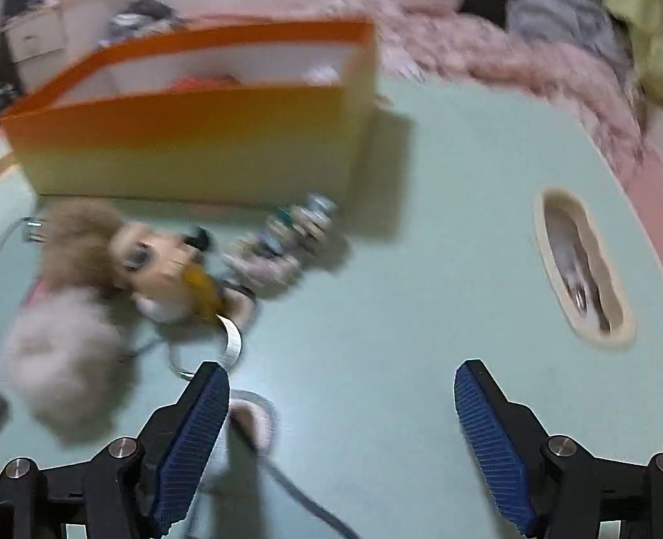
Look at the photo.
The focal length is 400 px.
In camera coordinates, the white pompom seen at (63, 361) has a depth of 11 cm.
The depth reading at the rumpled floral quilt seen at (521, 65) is 72 cm.
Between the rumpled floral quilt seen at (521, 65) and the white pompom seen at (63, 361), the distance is 93 cm.
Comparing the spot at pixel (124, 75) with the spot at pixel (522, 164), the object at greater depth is the spot at pixel (124, 75).
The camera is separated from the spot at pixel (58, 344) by 12 cm.
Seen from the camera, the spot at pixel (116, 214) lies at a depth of 15 cm.
